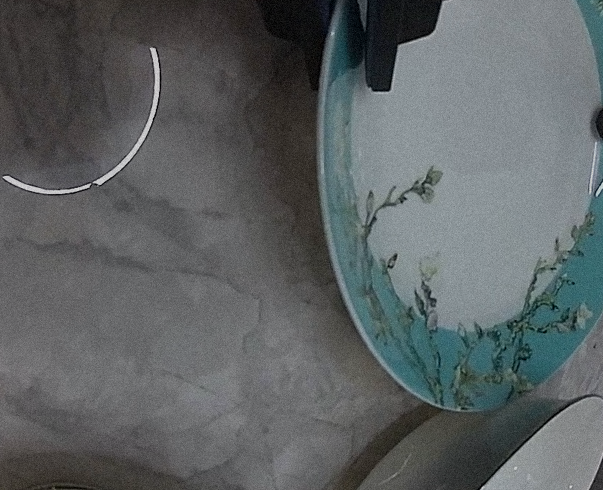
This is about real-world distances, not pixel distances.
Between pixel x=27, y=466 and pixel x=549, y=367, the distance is 20cm.
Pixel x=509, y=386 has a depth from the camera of 17cm.
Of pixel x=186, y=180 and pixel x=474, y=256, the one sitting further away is pixel x=474, y=256.
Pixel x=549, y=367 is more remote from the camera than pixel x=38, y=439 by 7cm.
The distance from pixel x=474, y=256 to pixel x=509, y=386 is 6cm.
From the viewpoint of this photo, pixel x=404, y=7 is 8cm away.
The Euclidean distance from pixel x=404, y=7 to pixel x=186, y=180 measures 7cm.
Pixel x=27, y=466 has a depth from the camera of 11cm.
